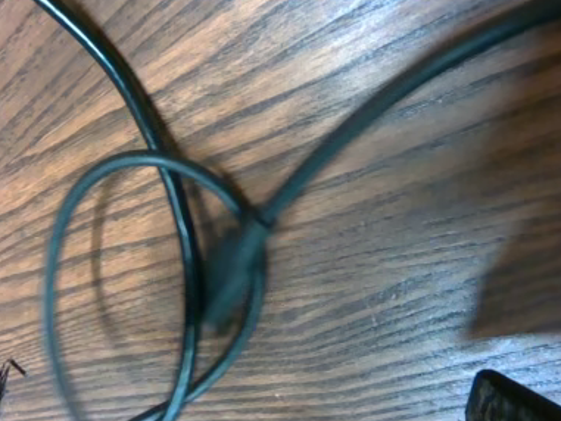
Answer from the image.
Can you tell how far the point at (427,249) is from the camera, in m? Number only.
0.108
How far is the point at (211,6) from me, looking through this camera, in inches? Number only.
4.1
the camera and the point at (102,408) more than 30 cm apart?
No.
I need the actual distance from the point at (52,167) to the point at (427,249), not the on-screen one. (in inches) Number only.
4.3
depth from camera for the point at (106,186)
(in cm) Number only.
13.5
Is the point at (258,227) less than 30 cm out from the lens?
Yes.
